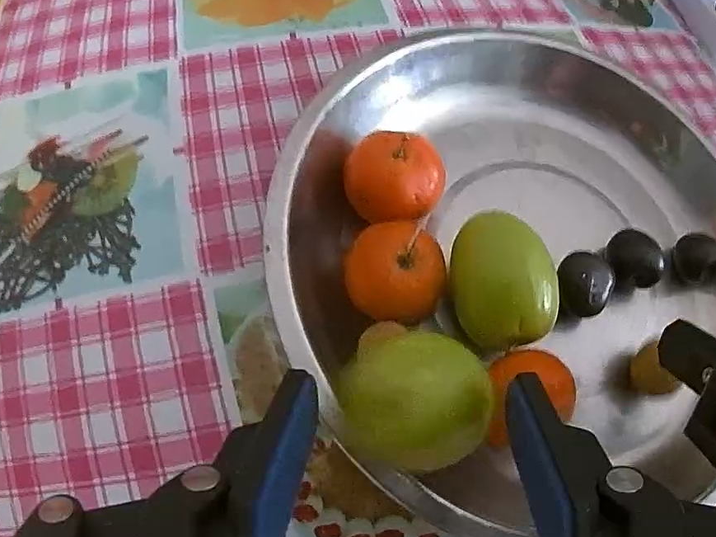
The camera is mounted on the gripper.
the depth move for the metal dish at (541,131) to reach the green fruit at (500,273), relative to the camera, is closer
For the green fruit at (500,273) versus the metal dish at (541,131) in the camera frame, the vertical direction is down.
